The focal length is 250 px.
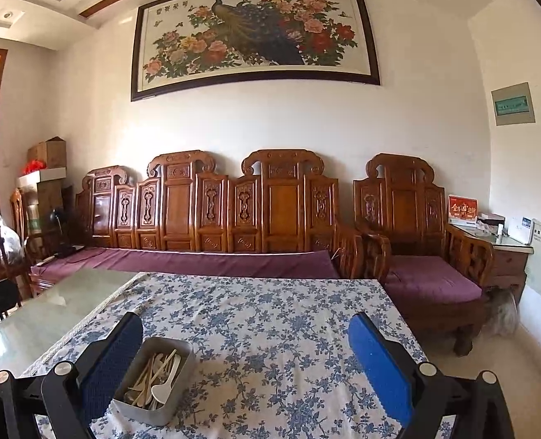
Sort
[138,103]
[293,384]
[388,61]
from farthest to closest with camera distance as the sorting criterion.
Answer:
[138,103] > [388,61] > [293,384]

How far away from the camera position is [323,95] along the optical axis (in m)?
1.538

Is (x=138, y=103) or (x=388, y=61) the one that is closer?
(x=388, y=61)

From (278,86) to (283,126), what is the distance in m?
0.291

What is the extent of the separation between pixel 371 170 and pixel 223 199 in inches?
39.09

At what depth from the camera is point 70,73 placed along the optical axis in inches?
62.72

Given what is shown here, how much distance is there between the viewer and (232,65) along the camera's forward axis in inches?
60.06

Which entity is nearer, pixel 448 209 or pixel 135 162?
pixel 448 209

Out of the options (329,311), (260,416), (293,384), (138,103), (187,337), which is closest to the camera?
(260,416)

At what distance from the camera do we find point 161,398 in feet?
1.130

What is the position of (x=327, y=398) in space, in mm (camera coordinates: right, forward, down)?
(122, 398, 345)

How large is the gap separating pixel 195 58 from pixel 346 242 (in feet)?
5.263

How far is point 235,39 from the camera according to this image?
147.8cm

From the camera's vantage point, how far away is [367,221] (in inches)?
60.93

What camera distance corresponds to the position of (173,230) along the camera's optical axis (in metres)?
1.657

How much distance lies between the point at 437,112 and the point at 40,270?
119.61 inches

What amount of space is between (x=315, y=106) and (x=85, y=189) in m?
1.930

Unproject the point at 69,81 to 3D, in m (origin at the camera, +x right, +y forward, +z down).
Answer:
(-1.881, 1.610, -1.436)

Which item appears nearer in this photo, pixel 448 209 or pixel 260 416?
pixel 260 416

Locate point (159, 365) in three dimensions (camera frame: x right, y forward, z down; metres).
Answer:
(-0.239, 0.450, 0.318)

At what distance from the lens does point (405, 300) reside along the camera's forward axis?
3.164ft

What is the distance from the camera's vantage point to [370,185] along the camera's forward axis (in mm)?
1557

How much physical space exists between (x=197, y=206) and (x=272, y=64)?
3.649 feet
